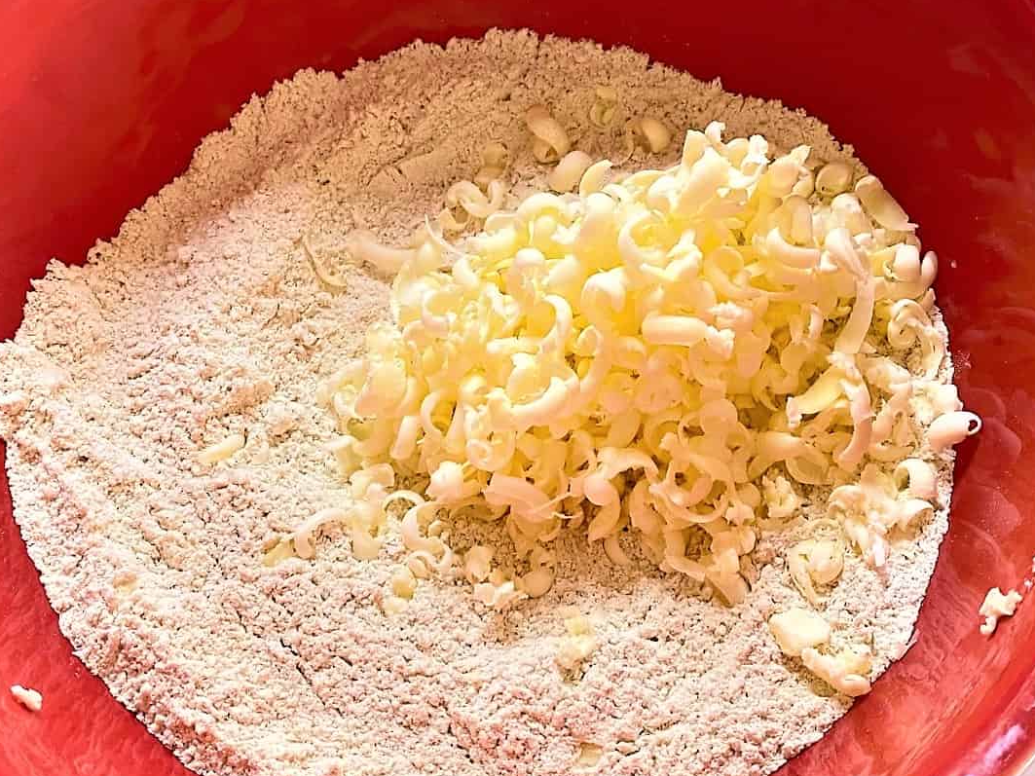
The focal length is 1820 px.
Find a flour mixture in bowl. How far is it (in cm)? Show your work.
Position in the image: (494, 452)
Edges: (16, 504), (958, 399)
Size in pixels = √((958 - 16)² + (504 - 399)²) = 948 px
Physical size ≈ 20.1 cm
Depth = focal length × physical size / size in pixels = 1820 × 20.1 / 948 = 38.6 cm
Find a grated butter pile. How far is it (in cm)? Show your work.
Position in the image: (653, 379)
Edges: (333, 395), (944, 356)
Size in pixels = √((944 - 333)² + (395 - 356)²) = 612 px
Physical size ≈ 12.9 cm
Depth = focal length × physical size / size in pixels = 1820 × 12.9 / 612 = 38.4 cm
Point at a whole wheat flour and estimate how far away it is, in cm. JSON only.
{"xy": [247, 452], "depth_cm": 40.2}
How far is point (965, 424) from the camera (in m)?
0.383
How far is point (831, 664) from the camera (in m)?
0.362
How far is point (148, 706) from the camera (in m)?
0.366
